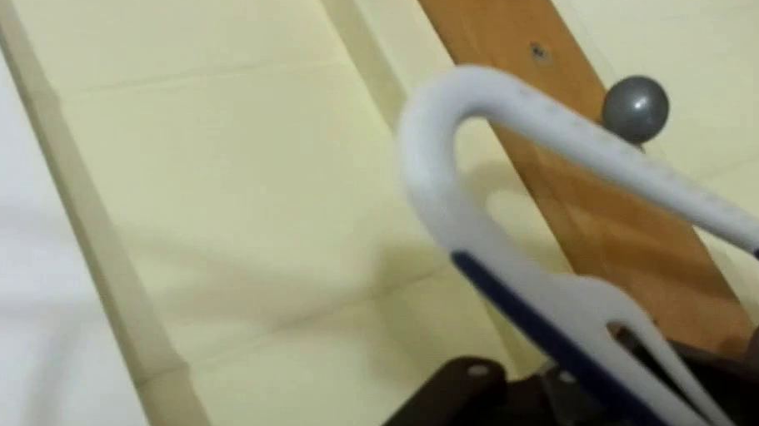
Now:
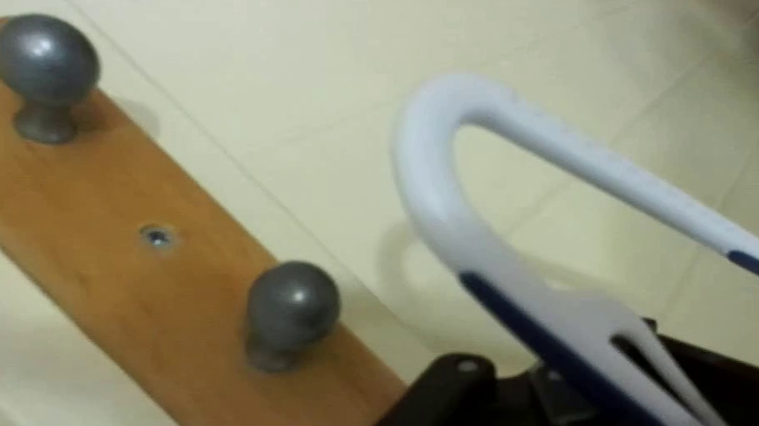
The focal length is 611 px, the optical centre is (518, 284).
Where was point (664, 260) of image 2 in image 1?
out of view
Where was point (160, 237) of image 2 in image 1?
[539, 53]
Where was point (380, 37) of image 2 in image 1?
out of view
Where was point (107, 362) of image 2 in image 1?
[490, 129]
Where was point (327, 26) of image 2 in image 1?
out of view
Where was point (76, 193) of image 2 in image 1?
[496, 8]
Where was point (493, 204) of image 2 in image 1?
out of view
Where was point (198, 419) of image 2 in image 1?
[543, 180]
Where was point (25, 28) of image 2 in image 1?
out of view
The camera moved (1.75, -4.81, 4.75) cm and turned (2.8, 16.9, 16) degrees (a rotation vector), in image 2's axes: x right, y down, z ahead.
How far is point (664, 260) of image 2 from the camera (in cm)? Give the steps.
In image 1: out of view, so can't triangulate
Depth: about 35.7 cm
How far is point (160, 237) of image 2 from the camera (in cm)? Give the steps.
In image 1: (539, 53)
Lens distortion: small
Without the rotation = (539, 53) rotated by (-2.8, -16.9, -16) degrees = (295, 105)
Parallax in x = 295 - 160 = 135 px
Pixels from centre = 295 - 518 = -223 px
Depth = (focal length * move right - pixels from centre * move ahead) / parallax = (611 * 1.75 - (-223) * 4.75) / 135 = (1069.25 - (-1059.25)) / 135 = 2128.5 / 135 = 15.8 cm
